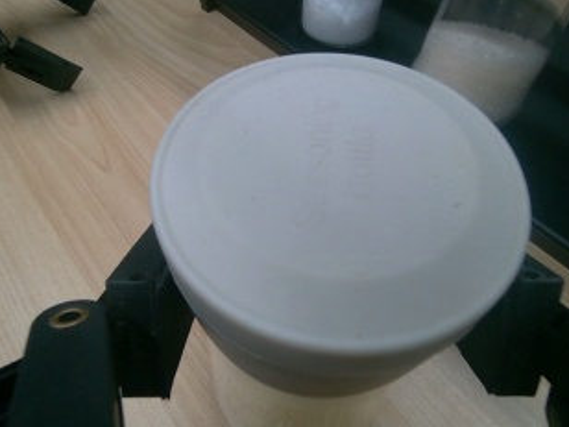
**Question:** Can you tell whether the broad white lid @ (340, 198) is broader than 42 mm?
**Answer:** yes

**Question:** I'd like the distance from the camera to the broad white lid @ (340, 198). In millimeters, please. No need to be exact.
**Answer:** ~63 mm

